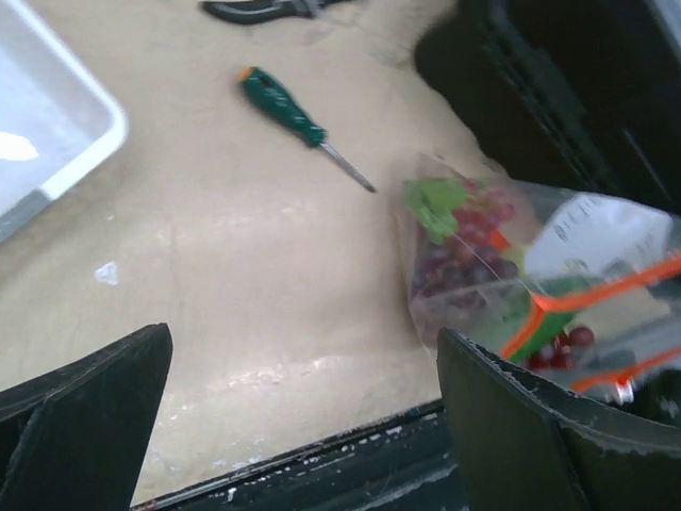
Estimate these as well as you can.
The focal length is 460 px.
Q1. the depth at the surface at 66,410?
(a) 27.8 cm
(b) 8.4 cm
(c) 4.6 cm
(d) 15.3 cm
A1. b

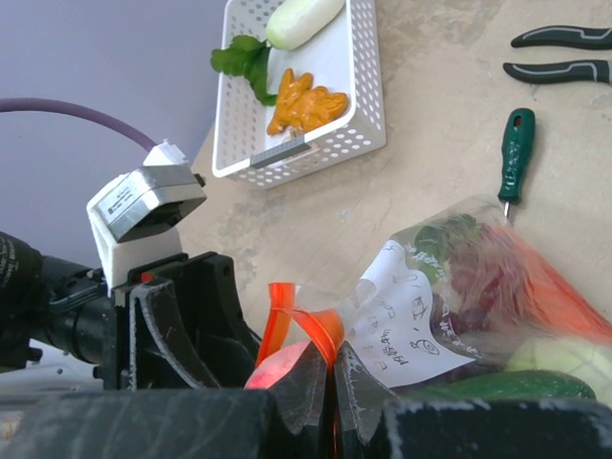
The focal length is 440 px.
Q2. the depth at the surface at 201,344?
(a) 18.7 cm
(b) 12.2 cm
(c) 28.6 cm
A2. c

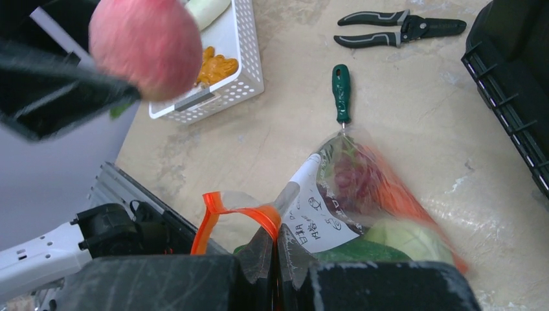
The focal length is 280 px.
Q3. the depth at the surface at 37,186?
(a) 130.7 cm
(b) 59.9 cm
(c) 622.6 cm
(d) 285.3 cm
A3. b

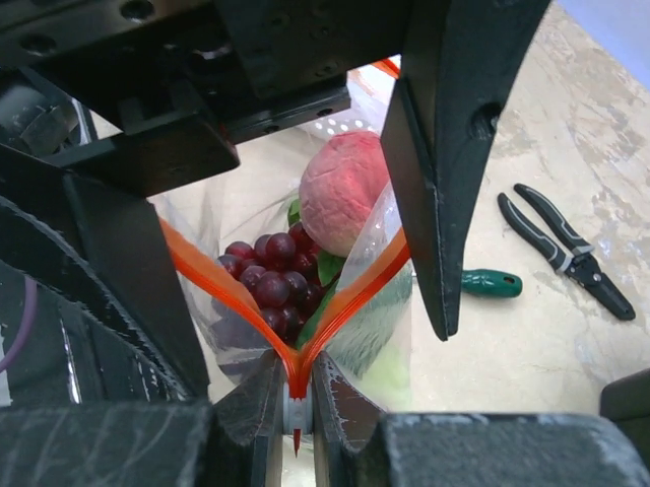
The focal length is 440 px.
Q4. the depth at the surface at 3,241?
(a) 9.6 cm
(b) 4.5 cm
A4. a

